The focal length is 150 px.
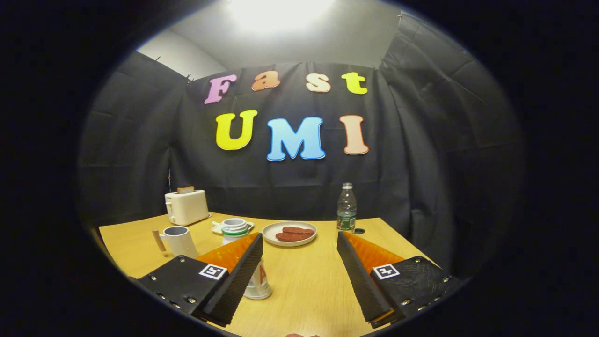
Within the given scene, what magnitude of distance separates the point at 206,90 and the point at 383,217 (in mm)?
1857

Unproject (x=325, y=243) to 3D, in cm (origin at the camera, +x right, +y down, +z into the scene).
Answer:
(7.3, 26.6, 46.9)

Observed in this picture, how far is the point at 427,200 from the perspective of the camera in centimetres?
63.3

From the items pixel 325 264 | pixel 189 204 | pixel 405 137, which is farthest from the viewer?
pixel 405 137

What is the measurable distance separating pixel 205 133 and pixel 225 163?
369mm

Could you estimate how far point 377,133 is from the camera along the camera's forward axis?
2.834ft

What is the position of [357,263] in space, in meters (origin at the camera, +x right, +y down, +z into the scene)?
(0.036, 0.069, 0.082)

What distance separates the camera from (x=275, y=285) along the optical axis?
244 mm

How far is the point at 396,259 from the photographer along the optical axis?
0.078m

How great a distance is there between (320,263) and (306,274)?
0.209 ft

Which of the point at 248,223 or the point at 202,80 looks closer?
the point at 248,223

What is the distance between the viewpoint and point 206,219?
0.669 metres

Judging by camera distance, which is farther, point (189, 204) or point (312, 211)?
point (312, 211)

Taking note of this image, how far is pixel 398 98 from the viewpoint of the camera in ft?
2.605

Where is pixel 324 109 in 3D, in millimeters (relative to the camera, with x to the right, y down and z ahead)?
(134, -486, 907)

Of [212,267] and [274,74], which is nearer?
[212,267]

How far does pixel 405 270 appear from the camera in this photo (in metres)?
0.057

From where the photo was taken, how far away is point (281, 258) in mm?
370

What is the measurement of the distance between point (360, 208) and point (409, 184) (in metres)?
0.351

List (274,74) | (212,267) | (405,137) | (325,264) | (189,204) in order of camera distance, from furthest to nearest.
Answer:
(274,74) > (405,137) > (189,204) > (325,264) > (212,267)

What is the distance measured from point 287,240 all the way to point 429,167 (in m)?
0.839

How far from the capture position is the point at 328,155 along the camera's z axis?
89.1cm

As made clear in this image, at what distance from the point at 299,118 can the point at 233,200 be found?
74.6cm
